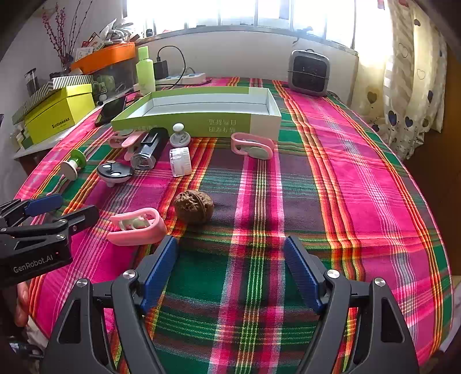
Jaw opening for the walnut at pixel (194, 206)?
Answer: 2.9 centimetres
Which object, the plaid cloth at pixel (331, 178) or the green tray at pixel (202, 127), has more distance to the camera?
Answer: The green tray
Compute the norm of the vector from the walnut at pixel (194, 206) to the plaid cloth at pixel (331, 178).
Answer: 14.5 centimetres
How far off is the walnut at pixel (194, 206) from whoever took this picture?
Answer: 12.1 centimetres
